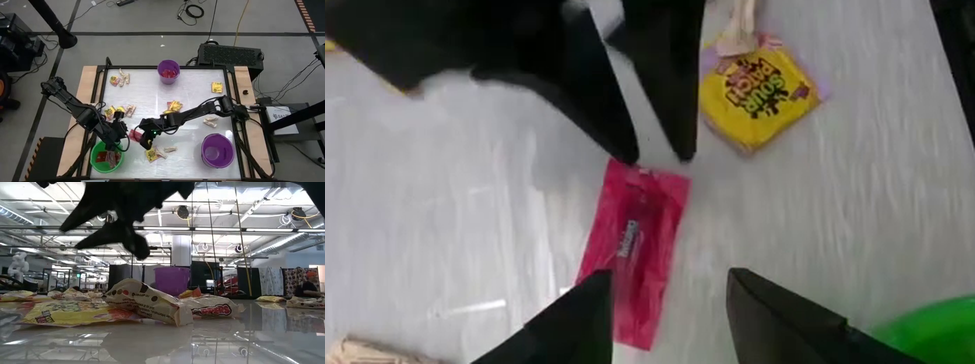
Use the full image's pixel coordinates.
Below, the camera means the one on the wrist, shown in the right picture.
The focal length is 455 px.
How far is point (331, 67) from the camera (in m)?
0.327
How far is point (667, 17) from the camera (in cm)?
14.3
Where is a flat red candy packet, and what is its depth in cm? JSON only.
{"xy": [632, 247], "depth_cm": 28.8}
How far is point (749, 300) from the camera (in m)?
0.091
